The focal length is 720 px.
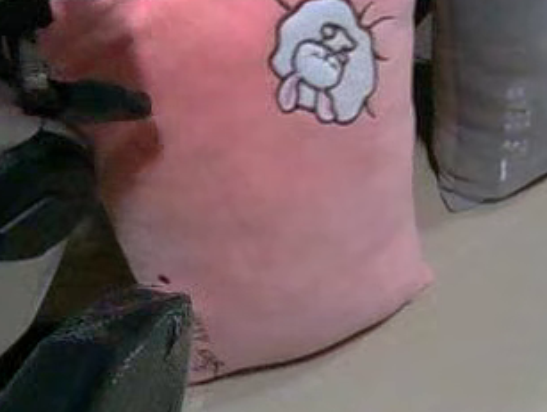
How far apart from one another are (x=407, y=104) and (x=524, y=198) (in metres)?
0.267

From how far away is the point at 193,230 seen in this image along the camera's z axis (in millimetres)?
512

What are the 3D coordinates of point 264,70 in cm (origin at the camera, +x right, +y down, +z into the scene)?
(-0.5, -8.0, 44.6)

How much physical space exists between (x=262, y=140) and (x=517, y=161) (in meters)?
0.315

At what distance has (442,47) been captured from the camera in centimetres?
60.5

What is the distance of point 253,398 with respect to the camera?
649 millimetres

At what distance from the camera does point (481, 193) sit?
712mm

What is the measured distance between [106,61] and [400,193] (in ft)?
0.784

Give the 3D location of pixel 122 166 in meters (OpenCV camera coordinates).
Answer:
(-0.095, -0.024, 0.485)

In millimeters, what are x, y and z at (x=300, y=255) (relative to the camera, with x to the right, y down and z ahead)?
(20, 38, 541)

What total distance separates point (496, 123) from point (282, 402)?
31.4 cm

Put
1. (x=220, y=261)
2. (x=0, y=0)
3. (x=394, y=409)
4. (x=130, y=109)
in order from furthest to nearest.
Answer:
(x=394, y=409) > (x=220, y=261) > (x=130, y=109) > (x=0, y=0)

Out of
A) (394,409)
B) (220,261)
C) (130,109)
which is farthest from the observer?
(394,409)

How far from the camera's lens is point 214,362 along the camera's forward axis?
2.049 feet

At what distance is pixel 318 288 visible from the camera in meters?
0.573

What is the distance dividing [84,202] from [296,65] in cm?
16.2

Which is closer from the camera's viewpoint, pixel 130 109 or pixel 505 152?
pixel 130 109

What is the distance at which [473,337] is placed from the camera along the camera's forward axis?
65.7cm

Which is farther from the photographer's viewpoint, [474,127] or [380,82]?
[474,127]

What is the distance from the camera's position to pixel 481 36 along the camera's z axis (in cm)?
56.4

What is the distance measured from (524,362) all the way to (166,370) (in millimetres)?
614

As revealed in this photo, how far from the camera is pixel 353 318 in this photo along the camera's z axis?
24.55 inches

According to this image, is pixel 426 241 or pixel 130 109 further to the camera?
pixel 426 241
